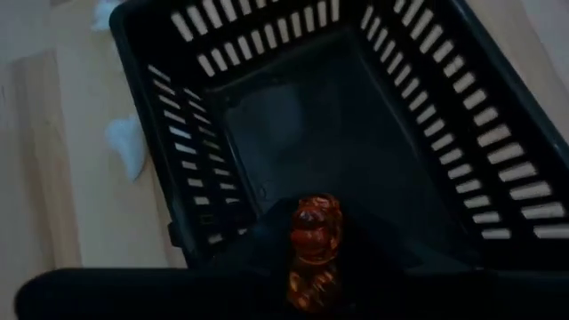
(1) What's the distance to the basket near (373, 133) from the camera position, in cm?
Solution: About 14.3 cm
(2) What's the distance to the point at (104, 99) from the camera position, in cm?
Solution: About 16.4 cm
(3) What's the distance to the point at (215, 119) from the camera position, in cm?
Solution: About 15.0 cm
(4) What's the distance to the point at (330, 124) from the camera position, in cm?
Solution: About 14.6 cm
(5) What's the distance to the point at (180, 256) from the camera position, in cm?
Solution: About 14.1 cm
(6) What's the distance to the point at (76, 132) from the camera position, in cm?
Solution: About 16.1 cm
